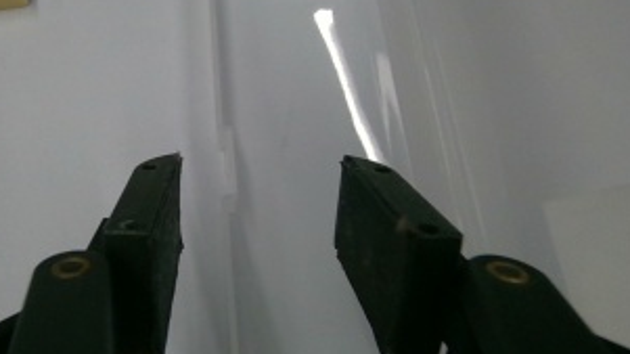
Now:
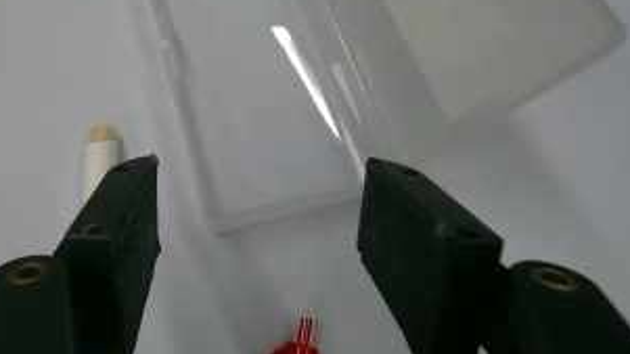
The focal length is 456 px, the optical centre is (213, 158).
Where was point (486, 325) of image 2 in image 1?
on the gripper
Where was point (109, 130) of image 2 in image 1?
hidden
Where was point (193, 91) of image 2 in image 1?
[248, 236]
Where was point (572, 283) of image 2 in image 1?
on the gripper
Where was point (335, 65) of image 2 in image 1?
hidden
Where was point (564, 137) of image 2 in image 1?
out of view
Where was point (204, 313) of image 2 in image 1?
out of view
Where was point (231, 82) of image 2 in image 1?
[298, 233]
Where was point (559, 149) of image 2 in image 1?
out of view
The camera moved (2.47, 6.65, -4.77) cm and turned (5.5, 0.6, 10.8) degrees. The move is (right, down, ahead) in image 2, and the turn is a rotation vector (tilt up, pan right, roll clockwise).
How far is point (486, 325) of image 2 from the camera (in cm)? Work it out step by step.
Match in image 1: it moves with the camera, so can't triangulate
Depth by eye ~ 7.0 cm
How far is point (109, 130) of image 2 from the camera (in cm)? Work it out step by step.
Match in image 1: hidden, so can't triangulate
Depth by eye ~ 17.9 cm
